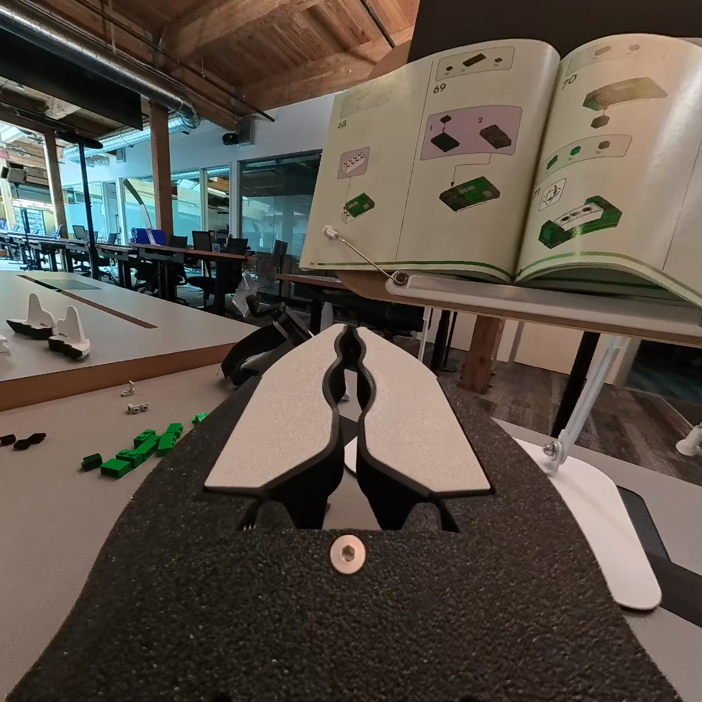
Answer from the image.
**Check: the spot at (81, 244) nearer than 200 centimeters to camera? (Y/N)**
N

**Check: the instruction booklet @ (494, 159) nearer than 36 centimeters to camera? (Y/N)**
Y

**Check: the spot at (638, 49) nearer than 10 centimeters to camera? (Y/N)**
N

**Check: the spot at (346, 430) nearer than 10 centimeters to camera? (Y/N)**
N

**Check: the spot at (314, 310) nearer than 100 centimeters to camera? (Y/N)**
N

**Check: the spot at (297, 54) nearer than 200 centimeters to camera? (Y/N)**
N

